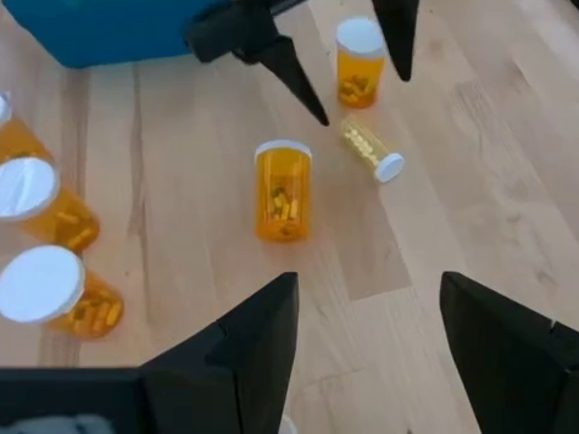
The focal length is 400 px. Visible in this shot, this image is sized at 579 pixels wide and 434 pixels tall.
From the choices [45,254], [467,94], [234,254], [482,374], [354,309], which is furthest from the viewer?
[467,94]

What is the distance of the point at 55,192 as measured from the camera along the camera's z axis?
0.268 metres

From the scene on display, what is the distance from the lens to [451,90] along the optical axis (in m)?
0.370

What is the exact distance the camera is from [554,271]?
0.278 metres

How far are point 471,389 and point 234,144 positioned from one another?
30.2cm

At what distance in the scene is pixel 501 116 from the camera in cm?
35.1

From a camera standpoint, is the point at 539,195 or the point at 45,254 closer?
the point at 45,254

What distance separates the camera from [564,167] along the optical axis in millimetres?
320

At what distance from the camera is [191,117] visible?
1.223ft

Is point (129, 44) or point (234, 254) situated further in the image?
point (129, 44)

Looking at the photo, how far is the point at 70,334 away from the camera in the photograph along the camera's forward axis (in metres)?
0.283

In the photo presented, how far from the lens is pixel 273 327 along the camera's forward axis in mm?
78

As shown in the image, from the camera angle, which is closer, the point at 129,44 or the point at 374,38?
the point at 374,38

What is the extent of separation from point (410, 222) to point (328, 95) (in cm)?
15.0

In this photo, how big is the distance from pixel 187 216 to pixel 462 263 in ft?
0.712

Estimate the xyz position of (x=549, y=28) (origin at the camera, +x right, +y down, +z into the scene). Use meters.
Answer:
(0.285, -0.207, 0.405)

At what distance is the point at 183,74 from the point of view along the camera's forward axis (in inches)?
15.76

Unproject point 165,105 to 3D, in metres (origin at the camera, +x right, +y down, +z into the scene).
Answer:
(-0.114, -0.104, 0.382)

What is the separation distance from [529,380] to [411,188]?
0.890 ft

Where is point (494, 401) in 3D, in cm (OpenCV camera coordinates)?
(4.1, 3.7, 7.4)

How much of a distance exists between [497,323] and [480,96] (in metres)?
0.354

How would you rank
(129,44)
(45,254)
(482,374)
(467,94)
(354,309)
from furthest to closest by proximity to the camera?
(129,44), (467,94), (354,309), (45,254), (482,374)

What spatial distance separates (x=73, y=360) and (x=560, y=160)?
0.410 m
